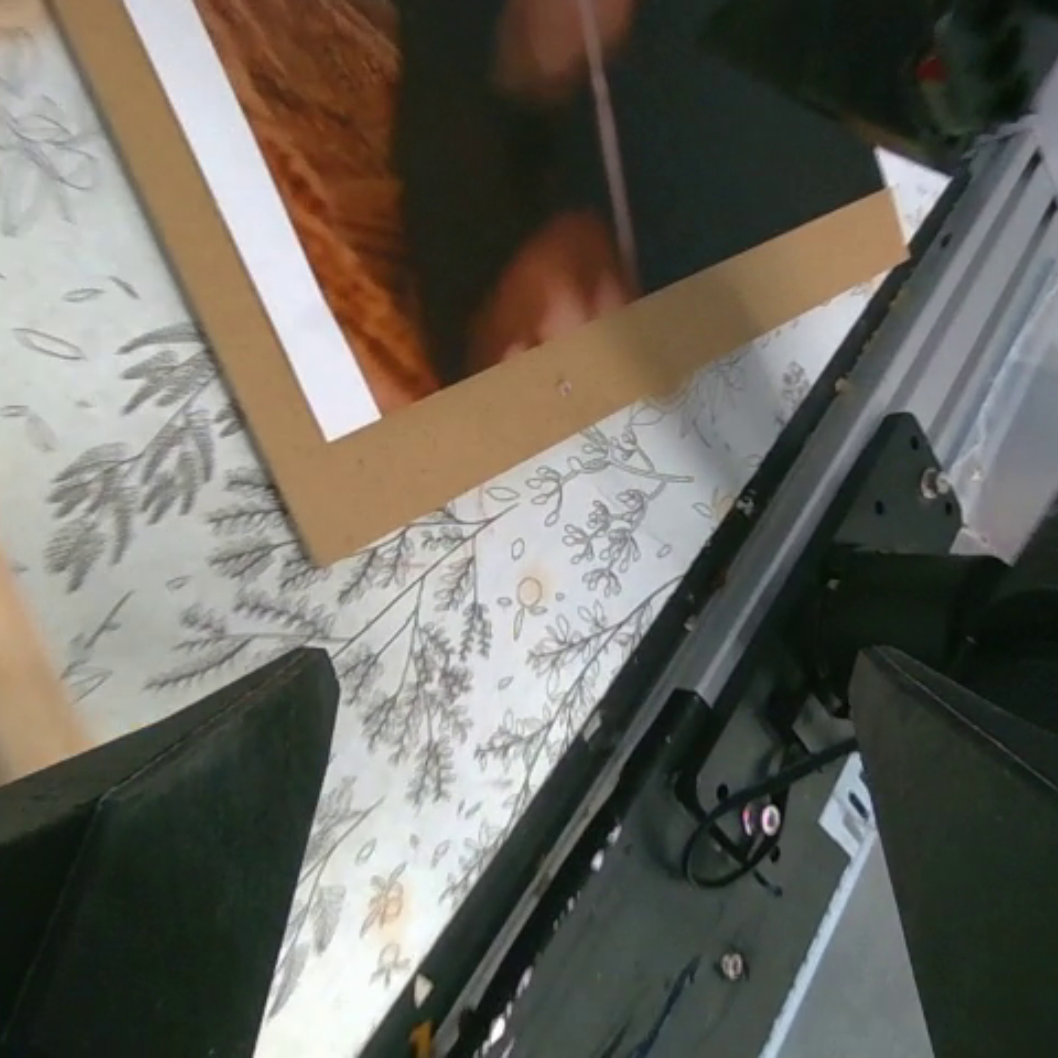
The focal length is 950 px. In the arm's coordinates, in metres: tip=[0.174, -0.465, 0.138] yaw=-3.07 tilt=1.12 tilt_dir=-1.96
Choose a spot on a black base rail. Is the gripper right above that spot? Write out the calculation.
Black base rail: pixel (726, 547)
Where the gripper would land: (281, 636)
Gap right in the image ≈ 0.168 m
Gap up in the image ≈ 0.030 m
Image right, in the arm's axes = (cos(yaw), sin(yaw)) = (cos(-3.07), sin(-3.07)) = (-0.997, -0.072)
Image up, in the arm's axes = (-sin(yaw), cos(yaw)) = (0.072, -0.997)
Move = gap right × image right + gap up × image up = 0.168 × (-0.997, -0.072) + 0.030 × (0.072, -0.997) = (-0.165, -0.042) m
Target = tip + move = (0.174, -0.465) + (-0.165, -0.042) = (0.009, -0.507) m
Length of the move = √((-0.165)² + (-0.042)²) = 0.170 m
Lined up (within 0.02 m)? 0.170 ≥ 0.02, so no
